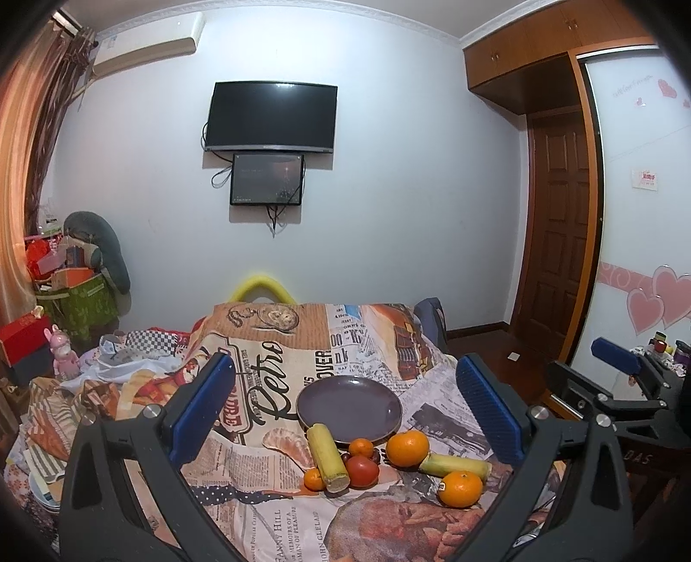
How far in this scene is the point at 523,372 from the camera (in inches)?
59.38

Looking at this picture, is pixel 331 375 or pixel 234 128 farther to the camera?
pixel 234 128

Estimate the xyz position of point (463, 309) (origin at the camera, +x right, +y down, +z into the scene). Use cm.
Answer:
(94.3, 25.3, 200.1)

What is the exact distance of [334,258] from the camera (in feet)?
5.250

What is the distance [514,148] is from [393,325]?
2.095 meters

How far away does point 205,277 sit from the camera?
55.31 inches

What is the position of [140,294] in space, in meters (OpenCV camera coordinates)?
(-1.290, 0.098, 1.292)

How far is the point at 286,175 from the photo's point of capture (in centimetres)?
133.6

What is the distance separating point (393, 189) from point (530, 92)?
55.13 inches

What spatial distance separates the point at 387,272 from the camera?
1717mm

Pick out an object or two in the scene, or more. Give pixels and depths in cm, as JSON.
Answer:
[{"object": "cloth", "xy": [277, 359], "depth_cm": 60.6}, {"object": "plain purple plate", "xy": [350, 404], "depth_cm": 47.2}, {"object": "red tomato", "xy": [362, 471], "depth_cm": 28.6}]

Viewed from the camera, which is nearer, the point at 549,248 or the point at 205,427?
the point at 205,427

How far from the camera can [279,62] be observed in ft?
3.913

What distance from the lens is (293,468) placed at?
1.035ft

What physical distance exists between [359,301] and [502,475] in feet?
4.757

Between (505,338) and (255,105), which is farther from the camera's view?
(505,338)

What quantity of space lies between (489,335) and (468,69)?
7.507ft

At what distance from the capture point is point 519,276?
1.998 meters
